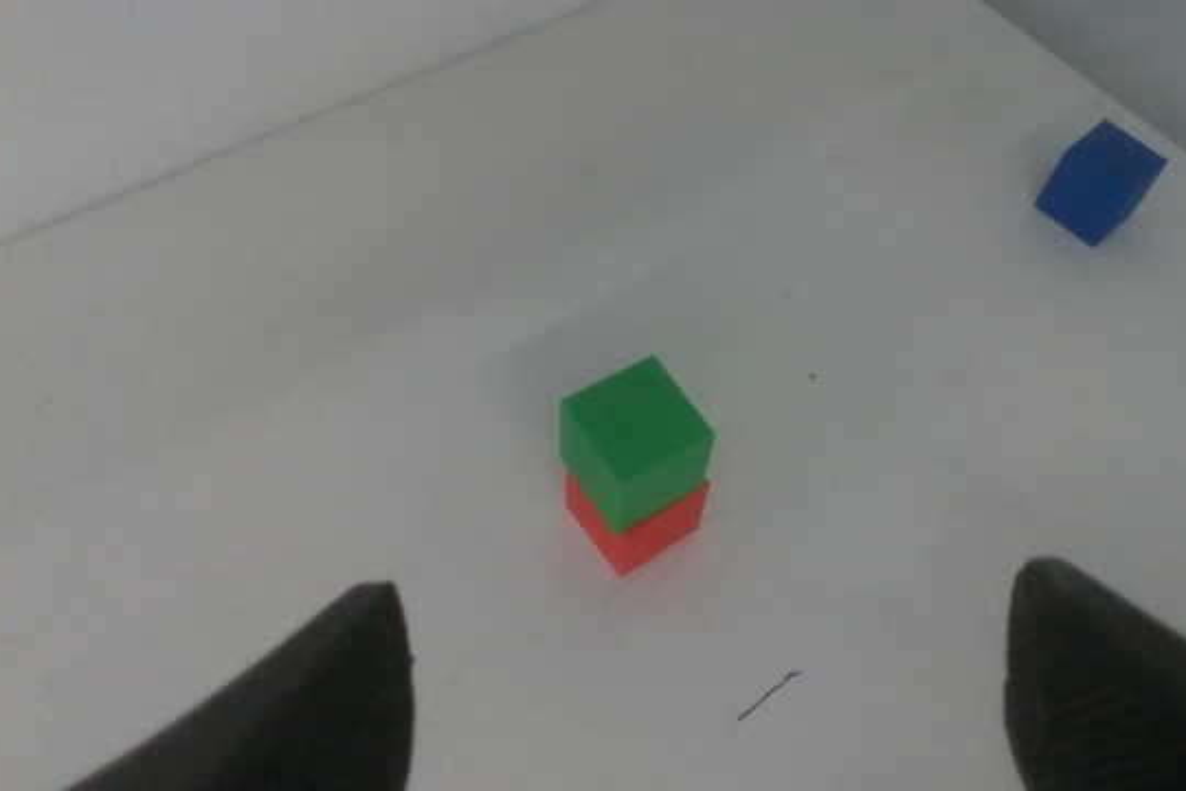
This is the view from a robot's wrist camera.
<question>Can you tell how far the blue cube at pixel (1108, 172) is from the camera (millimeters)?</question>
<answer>About 640 millimeters from the camera.</answer>
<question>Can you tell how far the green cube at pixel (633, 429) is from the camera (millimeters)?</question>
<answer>About 439 millimeters from the camera.</answer>
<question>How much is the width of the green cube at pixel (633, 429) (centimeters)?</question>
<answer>Maybe 6.5 centimeters.</answer>
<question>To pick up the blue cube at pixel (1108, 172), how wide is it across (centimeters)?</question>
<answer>5.6 centimeters, roughly.</answer>
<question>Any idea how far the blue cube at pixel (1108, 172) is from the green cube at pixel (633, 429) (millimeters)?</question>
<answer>Looks like 389 millimeters.</answer>
